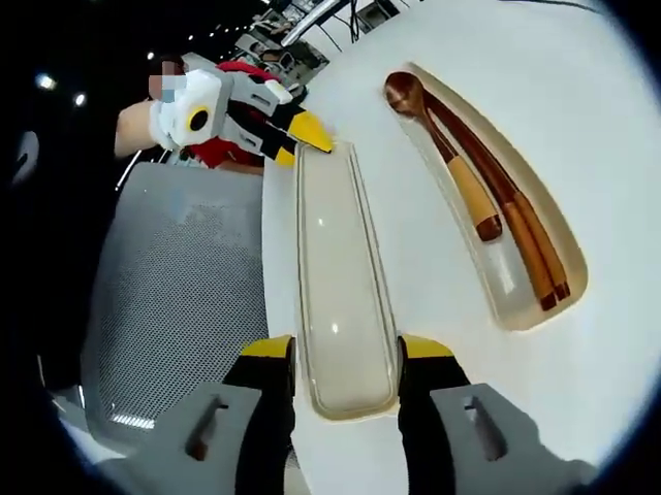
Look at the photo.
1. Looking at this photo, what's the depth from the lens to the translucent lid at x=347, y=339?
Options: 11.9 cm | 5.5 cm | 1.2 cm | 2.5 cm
11.9 cm
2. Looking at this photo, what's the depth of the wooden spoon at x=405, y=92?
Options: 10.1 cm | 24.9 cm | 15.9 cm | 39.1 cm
15.9 cm
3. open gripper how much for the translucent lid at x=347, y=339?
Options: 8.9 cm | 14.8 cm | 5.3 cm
5.3 cm
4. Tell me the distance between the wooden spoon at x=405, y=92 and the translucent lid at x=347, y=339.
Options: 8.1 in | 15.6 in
8.1 in
